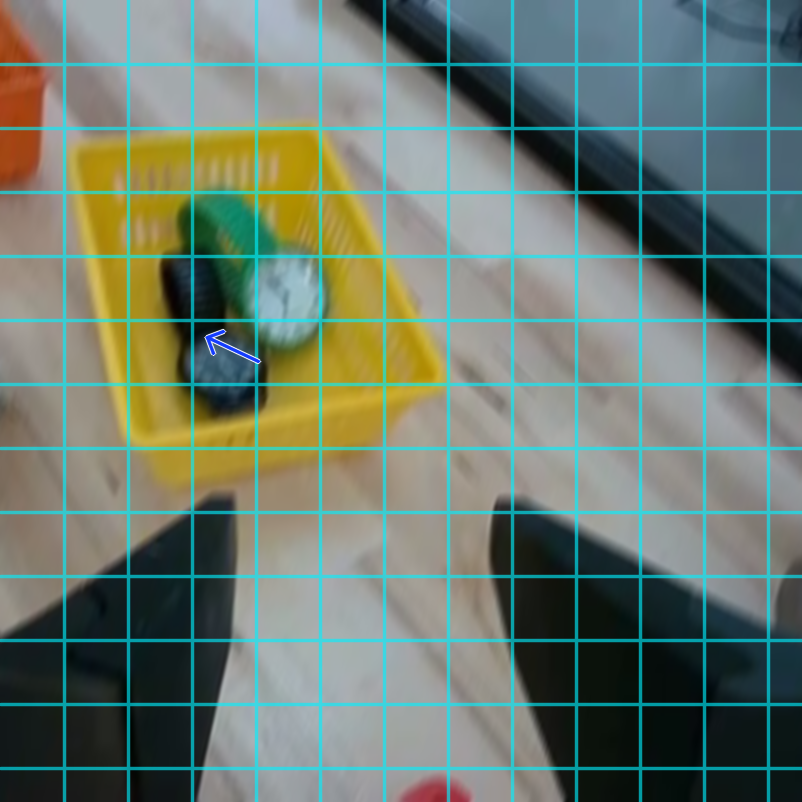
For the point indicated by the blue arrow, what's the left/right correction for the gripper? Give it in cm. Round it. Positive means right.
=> -5
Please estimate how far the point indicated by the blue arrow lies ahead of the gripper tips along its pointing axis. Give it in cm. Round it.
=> 20
